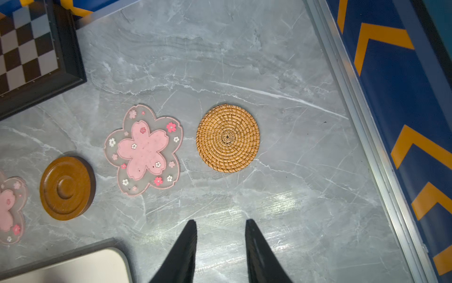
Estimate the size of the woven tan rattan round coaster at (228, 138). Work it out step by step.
Real span ≈ 10.6 cm
Edge pixels: (220, 171), (236, 106)
Span in the image = √((236 − 220)² + (171 − 106)²) = 67 px
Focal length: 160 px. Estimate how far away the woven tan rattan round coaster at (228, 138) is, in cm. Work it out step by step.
Distance = focal length × real span / span in the image = 160 × 10.6 / 67 = 25.3 cm
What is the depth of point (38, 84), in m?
0.290
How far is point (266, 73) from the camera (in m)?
0.272
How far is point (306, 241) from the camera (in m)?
0.245
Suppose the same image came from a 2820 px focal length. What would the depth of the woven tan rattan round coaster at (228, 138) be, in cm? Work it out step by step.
Distance = focal length × real span / span in the image = 2820 × 10.6 / 67 = 446.1 cm
